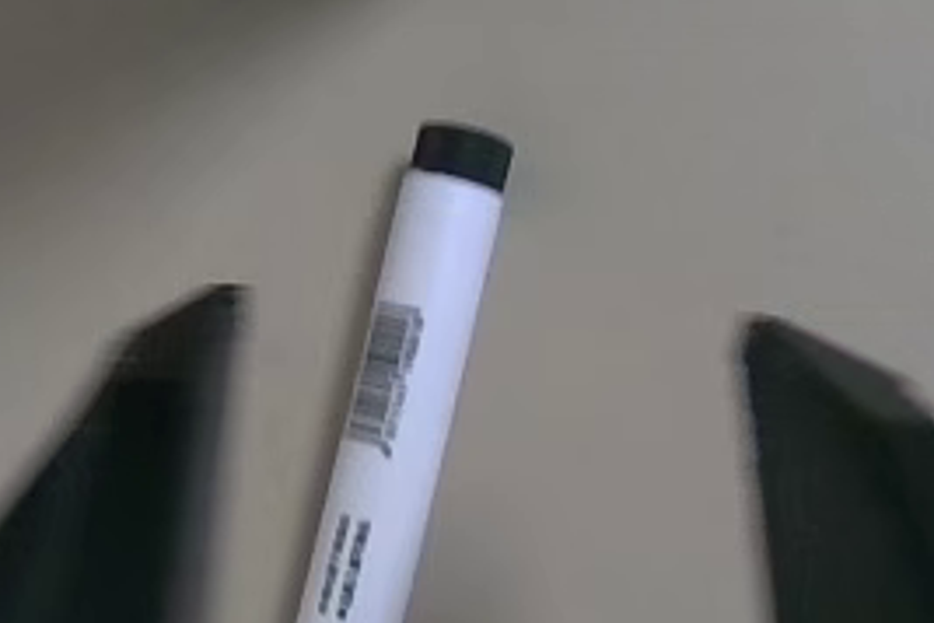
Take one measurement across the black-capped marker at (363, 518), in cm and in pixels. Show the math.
Physical size ≈ 1.4 cm
Edge pixels: (323, 509), (425, 534)
Apparent size = √((425 - 323)² + (534 - 509)²) = 105 px
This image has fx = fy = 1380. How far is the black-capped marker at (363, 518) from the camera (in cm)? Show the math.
Distance from the camera = focal length · physical size / apparent size = 1380 · 1.4 / 105 = 18.4 cm
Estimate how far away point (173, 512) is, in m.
0.089
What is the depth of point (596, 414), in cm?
18.3
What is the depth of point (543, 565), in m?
0.181
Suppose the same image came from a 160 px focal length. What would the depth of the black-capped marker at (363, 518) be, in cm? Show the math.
Distance from the camera = focal length · physical size / apparent size = 160 · 1.4 / 105 = 2.1 cm
